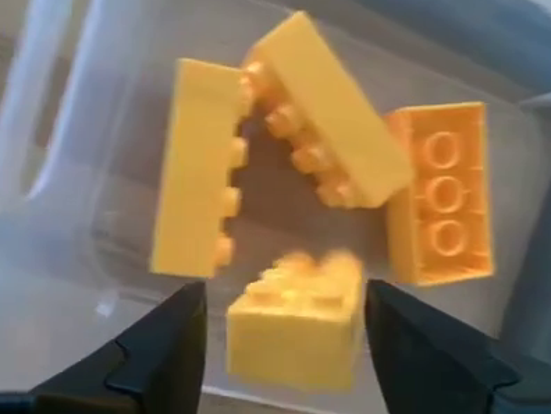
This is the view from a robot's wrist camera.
[INFO] measured depth of the spot at pixel (18,133): 6 inches
[INFO] which nearer the spot at pixel (420,21) or the spot at pixel (411,396): the spot at pixel (411,396)
[INFO] distance camera to the spot at pixel (164,363): 3 inches
[INFO] the spot at pixel (149,381)-the spot at pixel (418,87) closer to camera: the spot at pixel (149,381)
[INFO] depth to the spot at pixel (438,307): 8 inches
[INFO] the spot at pixel (18,133) / the spot at pixel (411,396) distance: 6 inches
